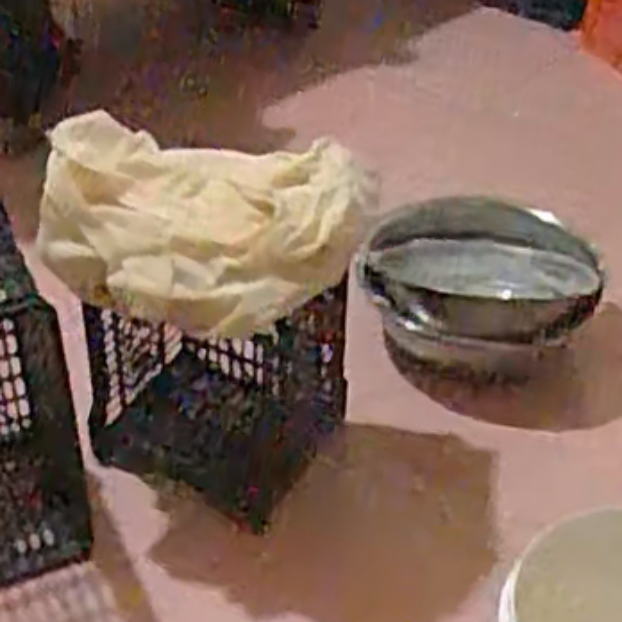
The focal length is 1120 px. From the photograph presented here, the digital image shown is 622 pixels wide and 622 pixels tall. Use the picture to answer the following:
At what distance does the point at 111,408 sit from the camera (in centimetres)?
181.6

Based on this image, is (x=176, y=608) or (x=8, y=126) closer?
(x=8, y=126)

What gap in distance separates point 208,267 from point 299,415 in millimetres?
531

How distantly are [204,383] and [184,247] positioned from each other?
0.500 m

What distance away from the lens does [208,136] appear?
1606mm

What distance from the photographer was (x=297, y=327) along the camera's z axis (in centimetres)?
182.3

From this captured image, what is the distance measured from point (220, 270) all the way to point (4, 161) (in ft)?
1.086

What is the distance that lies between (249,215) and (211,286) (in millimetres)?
119

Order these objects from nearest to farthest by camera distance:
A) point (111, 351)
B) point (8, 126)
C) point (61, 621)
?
point (8, 126) < point (61, 621) < point (111, 351)

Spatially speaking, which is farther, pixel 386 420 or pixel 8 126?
pixel 386 420

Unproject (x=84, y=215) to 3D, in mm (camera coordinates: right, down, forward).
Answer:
(-298, -126, 1459)

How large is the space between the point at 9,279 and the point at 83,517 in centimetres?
40.8

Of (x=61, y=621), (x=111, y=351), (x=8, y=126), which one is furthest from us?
(x=111, y=351)

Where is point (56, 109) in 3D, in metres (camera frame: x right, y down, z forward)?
(-0.332, -0.262, 1.432)

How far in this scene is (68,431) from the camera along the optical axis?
67.93 inches

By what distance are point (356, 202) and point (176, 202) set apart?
0.303 meters

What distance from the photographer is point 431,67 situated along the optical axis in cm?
164.3

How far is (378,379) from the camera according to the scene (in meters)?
1.848

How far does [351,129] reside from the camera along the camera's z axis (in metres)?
2.002

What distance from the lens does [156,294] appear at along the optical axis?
4.797ft

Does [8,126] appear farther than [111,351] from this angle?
No

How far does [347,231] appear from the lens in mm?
1701

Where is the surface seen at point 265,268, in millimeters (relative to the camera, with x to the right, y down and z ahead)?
(-58, -54, 1433)
